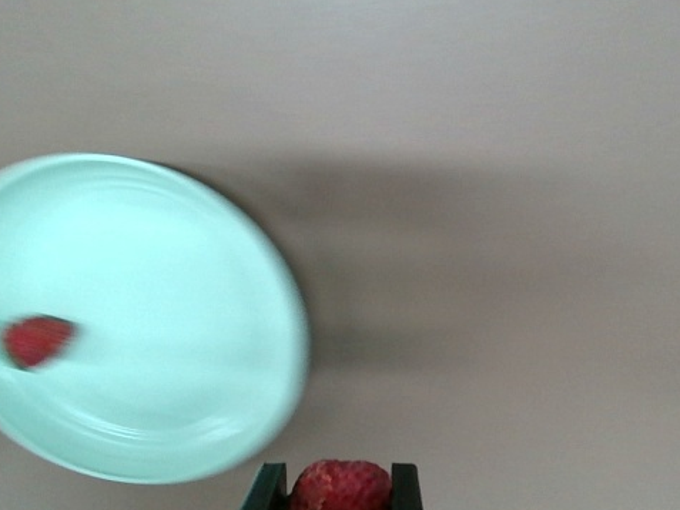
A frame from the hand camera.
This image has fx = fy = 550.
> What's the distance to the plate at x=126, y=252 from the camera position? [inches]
12.3 in
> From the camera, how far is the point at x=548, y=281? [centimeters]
30.6 cm
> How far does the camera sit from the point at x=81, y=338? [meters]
0.331 m
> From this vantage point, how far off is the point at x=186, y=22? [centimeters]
27.9 cm
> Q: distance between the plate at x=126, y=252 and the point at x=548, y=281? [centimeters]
23.7 cm
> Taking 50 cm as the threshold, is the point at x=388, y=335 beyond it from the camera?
no
